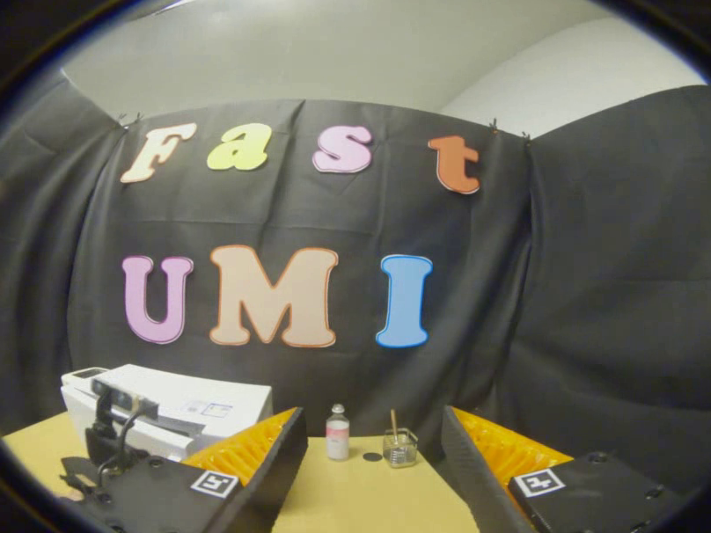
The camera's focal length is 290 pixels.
Query: Distance from camera to the spot at (236,135): does it exceed 200 centimeters?
Result: no
Query: Is the camera closer to the stick seen at (393,420) than to the spot at (483,395)?
Result: yes
Query: Find which of the spot at (562,431) and the spot at (320,138) lies farther from the camera.
Result: the spot at (320,138)
Query: Between the spot at (355,506) and the spot at (363,112), how much farther out is the latter?
Result: 61.1 centimeters
Query: Has the spot at (566,292) got more than 200 centimeters of space between it and the camera?
Result: no
